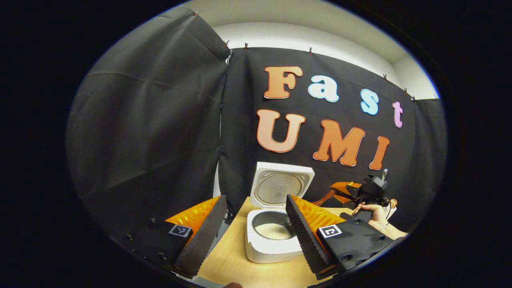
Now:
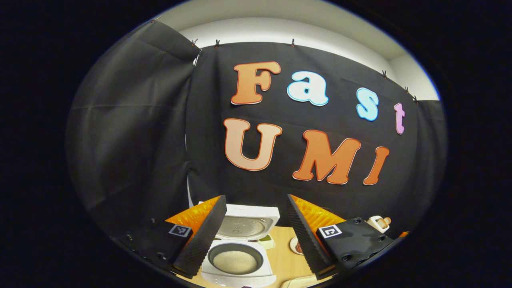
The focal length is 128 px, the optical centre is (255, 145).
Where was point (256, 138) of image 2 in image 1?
[284, 125]
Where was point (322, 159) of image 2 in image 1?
[335, 143]
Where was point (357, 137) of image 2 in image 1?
[361, 126]
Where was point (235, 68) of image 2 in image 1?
[265, 69]
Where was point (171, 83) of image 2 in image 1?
[212, 76]
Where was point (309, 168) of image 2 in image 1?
[325, 150]
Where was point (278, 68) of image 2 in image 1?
[300, 72]
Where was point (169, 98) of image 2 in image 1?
[211, 89]
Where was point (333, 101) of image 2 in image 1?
[342, 99]
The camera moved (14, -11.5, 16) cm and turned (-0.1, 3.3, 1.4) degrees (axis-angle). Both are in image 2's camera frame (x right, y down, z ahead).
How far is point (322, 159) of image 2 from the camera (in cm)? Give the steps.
In image 1: (335, 143)
Lens distortion: too large to triangulate
Depth by eye ≈ 61.5 cm
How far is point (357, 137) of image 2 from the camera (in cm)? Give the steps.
In image 1: (361, 126)
Lens distortion: too large to triangulate
Depth by eye ≈ 55.4 cm
